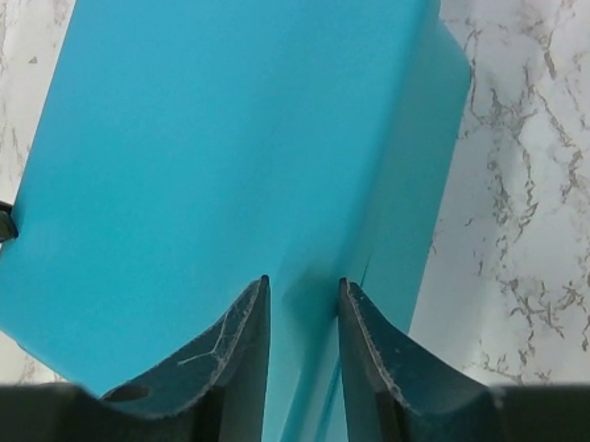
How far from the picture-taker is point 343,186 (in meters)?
0.147

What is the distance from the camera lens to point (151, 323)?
0.599 ft

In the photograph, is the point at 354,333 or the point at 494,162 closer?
the point at 354,333

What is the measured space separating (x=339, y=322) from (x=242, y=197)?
5.1 cm

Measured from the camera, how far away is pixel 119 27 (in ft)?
0.753

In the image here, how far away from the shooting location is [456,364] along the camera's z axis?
7.64 inches

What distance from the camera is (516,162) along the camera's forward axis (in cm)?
19.1

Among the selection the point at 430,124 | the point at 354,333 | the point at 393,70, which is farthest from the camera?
the point at 430,124

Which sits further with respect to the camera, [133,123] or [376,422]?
[133,123]

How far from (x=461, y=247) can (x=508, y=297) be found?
0.084 ft

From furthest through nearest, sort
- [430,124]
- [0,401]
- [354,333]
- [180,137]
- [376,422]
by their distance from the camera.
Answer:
[180,137] → [430,124] → [354,333] → [376,422] → [0,401]

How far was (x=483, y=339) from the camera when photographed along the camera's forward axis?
190mm

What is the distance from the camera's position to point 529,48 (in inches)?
7.62

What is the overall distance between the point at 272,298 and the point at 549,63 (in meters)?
0.135

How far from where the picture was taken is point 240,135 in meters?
0.174

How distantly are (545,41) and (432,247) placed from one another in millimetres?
89

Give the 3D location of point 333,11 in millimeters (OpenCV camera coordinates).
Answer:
(12, -66, 161)

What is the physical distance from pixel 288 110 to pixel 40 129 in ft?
0.485

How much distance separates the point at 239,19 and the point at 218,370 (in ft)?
0.462

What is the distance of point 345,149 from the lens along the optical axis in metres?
0.149

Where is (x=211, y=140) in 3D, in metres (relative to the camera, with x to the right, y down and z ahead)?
(-0.029, -0.028, 0.183)

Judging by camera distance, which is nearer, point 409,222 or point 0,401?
point 0,401

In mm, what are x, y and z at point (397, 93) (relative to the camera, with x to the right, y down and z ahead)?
(29, -36, 146)
